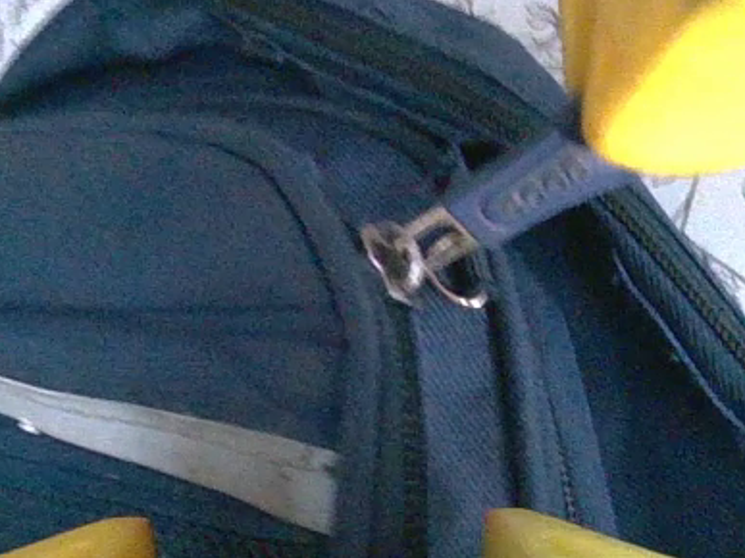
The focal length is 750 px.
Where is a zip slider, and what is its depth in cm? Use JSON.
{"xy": [547, 176], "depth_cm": 8.7}
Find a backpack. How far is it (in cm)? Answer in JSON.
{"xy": [97, 301], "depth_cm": 11.9}
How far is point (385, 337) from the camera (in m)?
0.096
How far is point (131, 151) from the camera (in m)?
0.125
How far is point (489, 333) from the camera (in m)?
0.115
